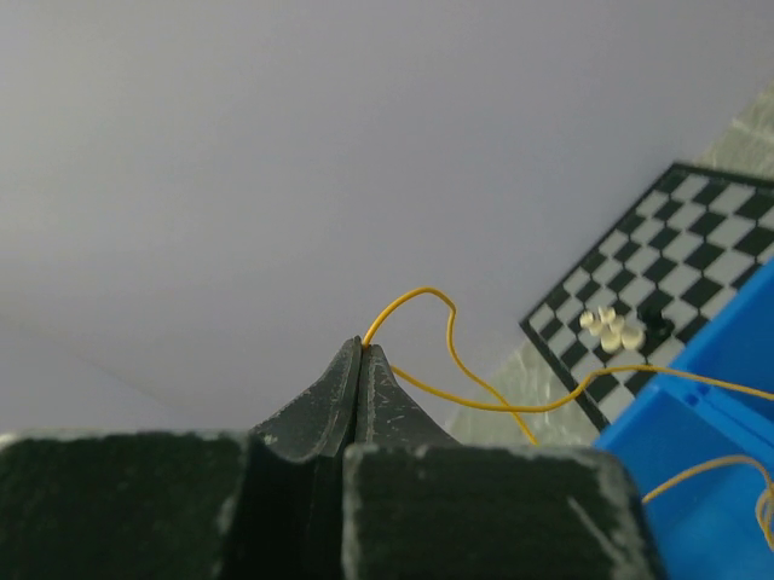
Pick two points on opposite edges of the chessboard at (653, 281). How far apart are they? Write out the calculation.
Actual size ≈ 31.1 cm
Edges: (560, 378), (752, 179)
Apparent size = sqrt((752 - 560)^2 + (378 - 179)^2) = 277 px
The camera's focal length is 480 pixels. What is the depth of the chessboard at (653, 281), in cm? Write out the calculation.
Distance from the camera = focal length * actual size / apparent size = 480 * 31.1 / 277 = 53.9 cm
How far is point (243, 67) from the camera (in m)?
0.566
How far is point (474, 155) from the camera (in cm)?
63.2
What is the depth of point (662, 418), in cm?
36.5
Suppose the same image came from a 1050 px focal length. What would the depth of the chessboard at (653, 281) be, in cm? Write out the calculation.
Distance from the camera = focal length * actual size / apparent size = 1050 * 31.1 / 277 = 117.9 cm
